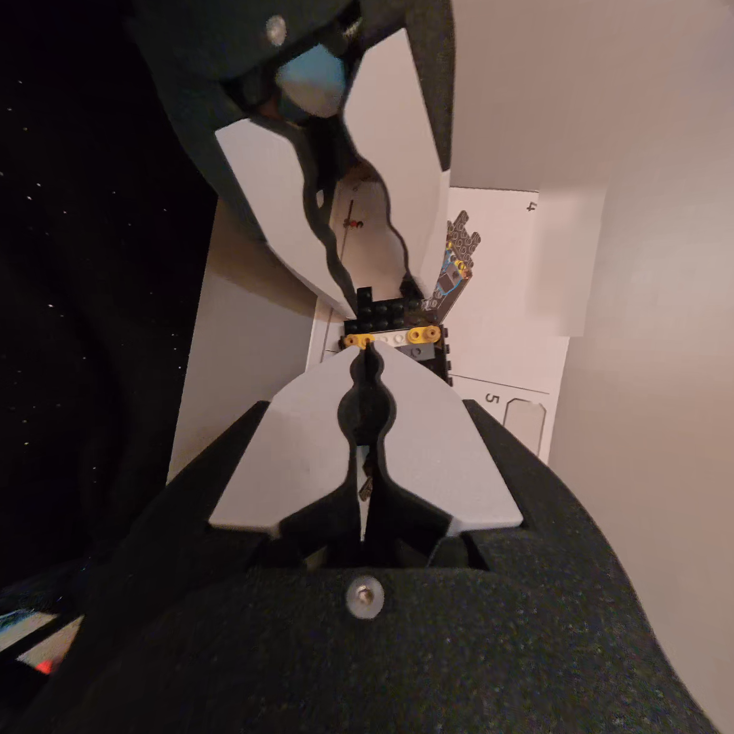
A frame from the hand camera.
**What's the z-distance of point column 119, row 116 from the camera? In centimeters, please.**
approx. 18.1 cm

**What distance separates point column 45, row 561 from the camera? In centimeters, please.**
approx. 19.2 cm

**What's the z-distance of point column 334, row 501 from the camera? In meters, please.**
approx. 0.068 m

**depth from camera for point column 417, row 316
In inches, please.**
approx. 6.4 in

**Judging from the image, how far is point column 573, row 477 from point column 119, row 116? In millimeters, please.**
approx. 300 mm

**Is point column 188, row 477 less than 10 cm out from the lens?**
yes

